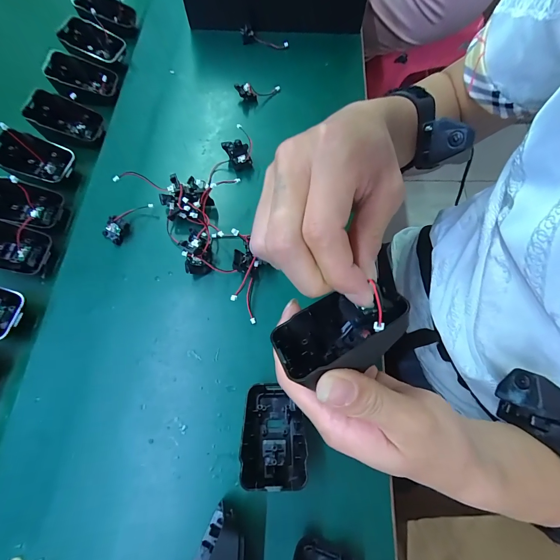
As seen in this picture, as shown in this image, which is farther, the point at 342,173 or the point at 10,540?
the point at 10,540

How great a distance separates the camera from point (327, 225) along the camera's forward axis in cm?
13.0

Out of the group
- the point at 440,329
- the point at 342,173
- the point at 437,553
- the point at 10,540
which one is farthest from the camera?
the point at 440,329

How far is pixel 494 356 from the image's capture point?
0.282m

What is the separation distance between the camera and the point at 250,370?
251 millimetres

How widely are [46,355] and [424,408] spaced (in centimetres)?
29.6

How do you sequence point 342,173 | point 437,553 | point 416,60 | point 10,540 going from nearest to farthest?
point 342,173 < point 10,540 < point 437,553 < point 416,60

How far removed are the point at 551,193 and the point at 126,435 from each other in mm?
376

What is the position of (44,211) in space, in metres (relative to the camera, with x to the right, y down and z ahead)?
(-0.243, -0.071, 0.309)

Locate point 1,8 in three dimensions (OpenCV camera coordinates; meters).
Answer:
(-0.745, -0.728, 0.800)

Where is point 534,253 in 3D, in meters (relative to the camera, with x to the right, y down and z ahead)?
(0.197, -0.021, 0.231)

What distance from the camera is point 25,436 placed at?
0.766ft

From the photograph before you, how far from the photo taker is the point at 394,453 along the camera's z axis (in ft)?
0.493

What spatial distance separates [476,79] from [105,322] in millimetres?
389

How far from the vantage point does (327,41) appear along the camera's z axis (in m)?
0.399

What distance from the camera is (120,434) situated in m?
0.233

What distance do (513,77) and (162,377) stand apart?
0.370 m

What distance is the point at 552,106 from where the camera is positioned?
20.6 centimetres

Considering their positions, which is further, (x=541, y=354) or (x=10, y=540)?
(x=541, y=354)

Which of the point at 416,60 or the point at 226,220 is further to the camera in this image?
the point at 416,60

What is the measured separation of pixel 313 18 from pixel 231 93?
283 millimetres

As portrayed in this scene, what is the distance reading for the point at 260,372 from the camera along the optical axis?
250mm

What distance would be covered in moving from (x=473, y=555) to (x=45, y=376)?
381 mm
